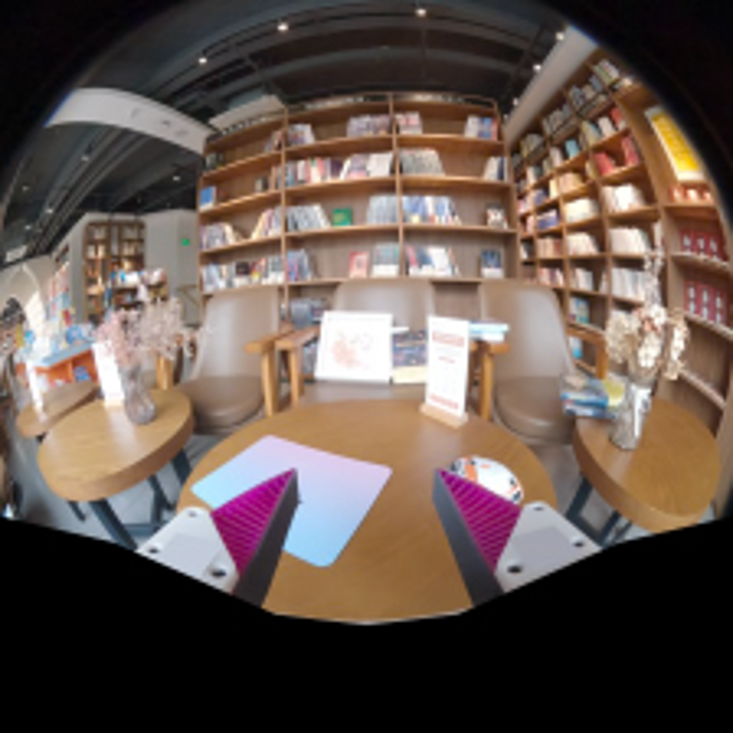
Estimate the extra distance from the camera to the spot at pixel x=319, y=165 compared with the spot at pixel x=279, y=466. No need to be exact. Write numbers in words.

One hundred twenty-six centimetres

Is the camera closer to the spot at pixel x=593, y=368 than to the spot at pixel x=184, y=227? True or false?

True

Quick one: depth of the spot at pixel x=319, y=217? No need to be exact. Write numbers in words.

One hundred eighty-seven centimetres

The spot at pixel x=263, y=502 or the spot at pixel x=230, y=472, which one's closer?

The spot at pixel x=263, y=502

